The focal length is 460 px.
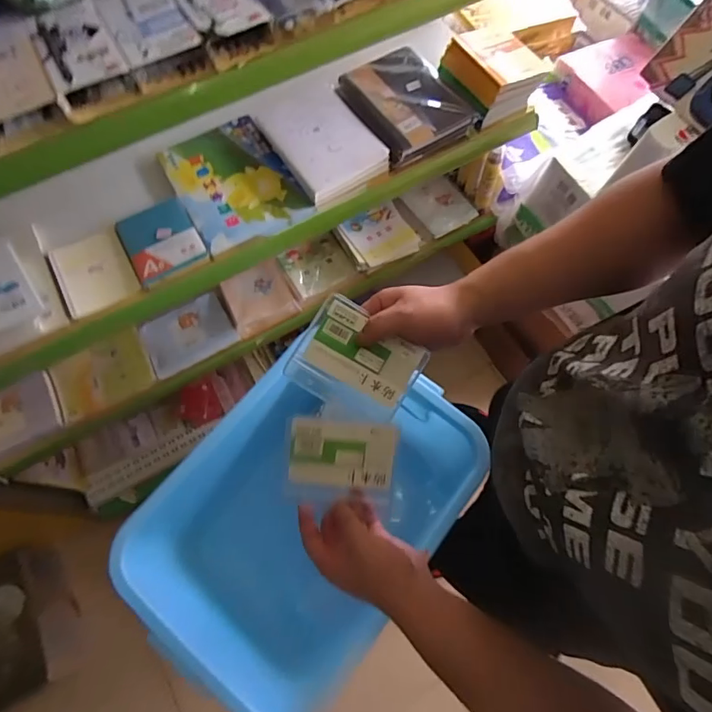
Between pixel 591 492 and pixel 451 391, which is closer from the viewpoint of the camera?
pixel 591 492

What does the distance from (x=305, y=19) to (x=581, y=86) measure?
99.3 centimetres

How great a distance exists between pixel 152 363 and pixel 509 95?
839 mm

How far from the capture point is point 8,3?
52.9 cm

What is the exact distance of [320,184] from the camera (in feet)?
2.404

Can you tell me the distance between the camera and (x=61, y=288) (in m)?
0.710

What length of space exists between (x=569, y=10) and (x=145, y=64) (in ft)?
3.523

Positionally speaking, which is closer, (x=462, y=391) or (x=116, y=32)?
(x=116, y=32)

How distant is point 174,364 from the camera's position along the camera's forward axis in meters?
0.957

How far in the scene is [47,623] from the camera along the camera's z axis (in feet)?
3.680

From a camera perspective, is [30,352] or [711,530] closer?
[711,530]

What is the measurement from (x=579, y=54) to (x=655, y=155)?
0.736m

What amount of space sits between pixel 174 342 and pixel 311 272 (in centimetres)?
33.3

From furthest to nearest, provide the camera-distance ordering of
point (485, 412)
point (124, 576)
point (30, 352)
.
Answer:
1. point (485, 412)
2. point (30, 352)
3. point (124, 576)

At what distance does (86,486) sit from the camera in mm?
1206

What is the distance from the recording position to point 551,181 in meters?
0.881

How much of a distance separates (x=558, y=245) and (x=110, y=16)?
1.671 ft

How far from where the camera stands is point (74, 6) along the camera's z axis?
490 mm

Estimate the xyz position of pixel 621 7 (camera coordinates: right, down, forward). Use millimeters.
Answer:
(723, -949, 1248)

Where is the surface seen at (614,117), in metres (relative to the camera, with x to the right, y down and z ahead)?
(0.528, -0.487, 0.936)

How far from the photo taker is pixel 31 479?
103.8 cm

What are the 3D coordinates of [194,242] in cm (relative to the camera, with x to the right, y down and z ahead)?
(-25.7, -17.9, 72.8)

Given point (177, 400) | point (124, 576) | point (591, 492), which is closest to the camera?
point (591, 492)
